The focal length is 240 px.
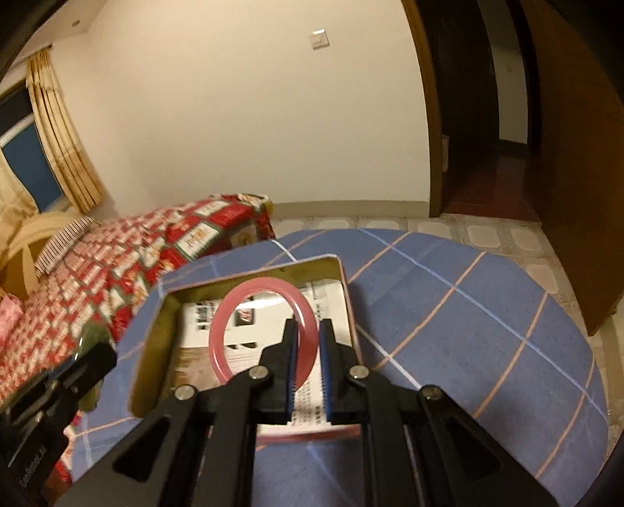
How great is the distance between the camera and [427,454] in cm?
4.6

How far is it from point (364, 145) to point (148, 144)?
1640 millimetres

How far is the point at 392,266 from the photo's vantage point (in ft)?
0.782

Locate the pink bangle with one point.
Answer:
(231, 306)

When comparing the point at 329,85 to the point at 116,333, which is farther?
the point at 329,85

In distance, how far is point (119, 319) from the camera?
0.300m

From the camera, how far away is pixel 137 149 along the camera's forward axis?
4.921 ft

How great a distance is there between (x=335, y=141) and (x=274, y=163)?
0.401 metres

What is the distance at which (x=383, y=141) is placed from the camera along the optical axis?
1.042 m

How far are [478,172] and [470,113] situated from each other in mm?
853

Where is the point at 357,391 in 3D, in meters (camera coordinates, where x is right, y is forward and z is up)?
(0.018, 0.074, -0.044)

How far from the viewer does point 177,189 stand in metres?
1.719

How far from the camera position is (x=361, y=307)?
21.8 cm

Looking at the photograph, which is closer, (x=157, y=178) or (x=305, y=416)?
(x=305, y=416)

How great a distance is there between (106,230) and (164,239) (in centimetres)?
86.9

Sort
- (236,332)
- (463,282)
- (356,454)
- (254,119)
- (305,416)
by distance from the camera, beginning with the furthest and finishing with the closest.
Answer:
(254,119) → (236,332) → (463,282) → (305,416) → (356,454)

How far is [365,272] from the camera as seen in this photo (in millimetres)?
246

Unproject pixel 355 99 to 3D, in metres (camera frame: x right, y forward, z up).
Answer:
(0.244, 0.929, 0.806)
